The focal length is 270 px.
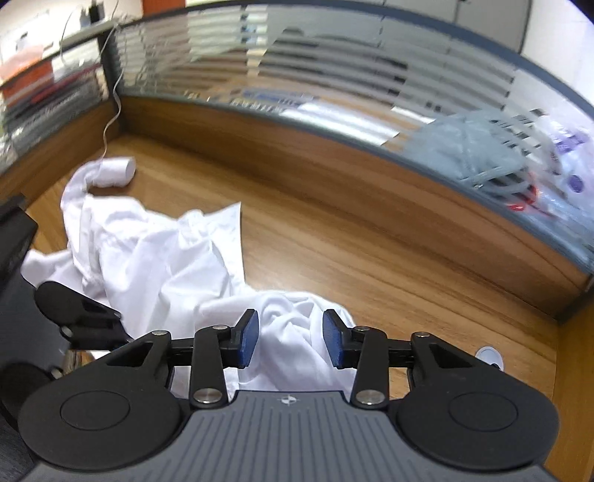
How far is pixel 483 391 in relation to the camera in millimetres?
48

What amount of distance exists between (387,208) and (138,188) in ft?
1.610

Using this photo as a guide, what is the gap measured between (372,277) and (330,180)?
18.4 cm

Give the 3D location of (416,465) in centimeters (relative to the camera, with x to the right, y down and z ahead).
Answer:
(2.3, 3.7, 3.4)

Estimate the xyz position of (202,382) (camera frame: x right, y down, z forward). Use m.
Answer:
(-0.021, 0.031, 0.060)

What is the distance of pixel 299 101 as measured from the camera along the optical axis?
416mm

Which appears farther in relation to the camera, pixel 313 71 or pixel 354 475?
pixel 313 71

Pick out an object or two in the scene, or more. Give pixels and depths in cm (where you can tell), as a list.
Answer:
- rolled cuff (114, 171): 46.4 cm
- white shirt (156, 259)
- wooden desk (334, 230): 44.6 cm

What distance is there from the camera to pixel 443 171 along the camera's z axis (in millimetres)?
352

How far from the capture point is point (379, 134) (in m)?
0.386

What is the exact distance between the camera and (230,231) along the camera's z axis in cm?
42.3

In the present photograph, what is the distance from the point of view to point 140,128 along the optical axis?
632 mm

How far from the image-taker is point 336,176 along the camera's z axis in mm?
451

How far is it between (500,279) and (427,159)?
246 millimetres

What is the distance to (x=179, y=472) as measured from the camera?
3.3 cm

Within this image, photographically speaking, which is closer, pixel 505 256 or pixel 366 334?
pixel 366 334

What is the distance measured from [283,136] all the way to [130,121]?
518mm

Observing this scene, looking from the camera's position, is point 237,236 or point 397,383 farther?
point 237,236
